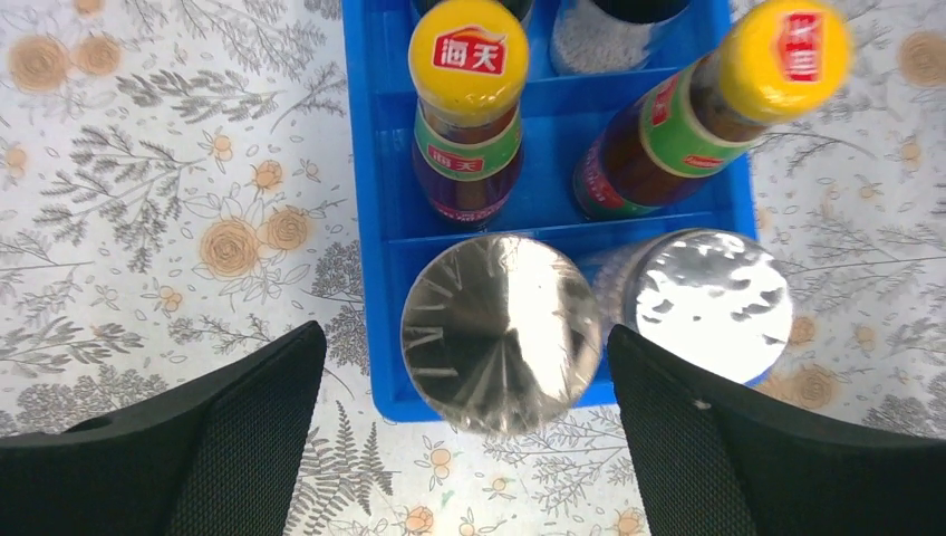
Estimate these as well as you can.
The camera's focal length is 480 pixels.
how far in front of the tool tip is the sauce bottle @ [773, 72], along the approach
Measure in inches. Format: JSON Answer: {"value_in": 1.7}
How much more forward travel do the fingers need to be level with the silver-lidded jar @ [501, 326]? Measure in inches. Format: JSON Answer: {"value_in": 0.3}
Are you pointing at the sauce bottle @ [773, 72] closely enough that the miss is under 2 inches? Format: JSON Answer: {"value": false}
Determine the left-right offset of the silver-lidded jar @ [501, 326] from the fingertips. Measure in inches. Format: JSON Positive means right. Answer: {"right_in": 0.4}
